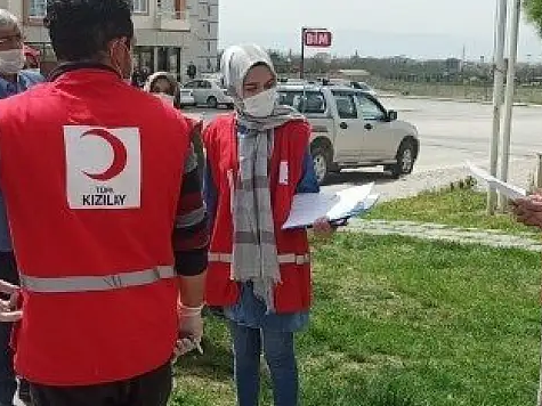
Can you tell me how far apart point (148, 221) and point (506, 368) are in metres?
3.73

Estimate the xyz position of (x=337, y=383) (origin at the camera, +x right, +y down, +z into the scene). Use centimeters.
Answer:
(37, 102, 495)

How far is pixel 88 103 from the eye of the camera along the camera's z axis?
7.38ft

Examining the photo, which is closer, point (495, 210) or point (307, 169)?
point (307, 169)

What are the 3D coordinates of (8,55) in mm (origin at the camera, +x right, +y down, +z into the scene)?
(-1339, -753, 4414)

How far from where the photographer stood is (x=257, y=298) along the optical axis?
3840mm

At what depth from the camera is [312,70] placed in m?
72.7

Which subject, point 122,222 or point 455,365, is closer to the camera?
point 122,222

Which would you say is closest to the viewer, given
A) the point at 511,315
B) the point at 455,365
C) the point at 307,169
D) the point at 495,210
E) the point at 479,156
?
the point at 307,169

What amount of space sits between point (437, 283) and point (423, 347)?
6.46ft

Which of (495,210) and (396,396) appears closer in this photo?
(396,396)

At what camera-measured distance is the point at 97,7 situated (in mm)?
2339

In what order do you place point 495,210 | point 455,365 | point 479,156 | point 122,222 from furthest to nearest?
point 479,156, point 495,210, point 455,365, point 122,222

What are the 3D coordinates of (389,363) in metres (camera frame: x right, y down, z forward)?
(0.75, 1.02, 5.56)

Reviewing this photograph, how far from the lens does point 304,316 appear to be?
389 centimetres

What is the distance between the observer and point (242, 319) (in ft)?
12.8

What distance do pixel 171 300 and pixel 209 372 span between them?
9.48 ft

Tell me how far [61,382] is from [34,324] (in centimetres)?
17

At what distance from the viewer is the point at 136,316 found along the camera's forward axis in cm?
236

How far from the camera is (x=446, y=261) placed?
8656 mm

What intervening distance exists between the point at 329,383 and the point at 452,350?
1.27 metres

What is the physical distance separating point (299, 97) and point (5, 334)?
12340 mm

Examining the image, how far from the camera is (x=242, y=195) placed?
150 inches
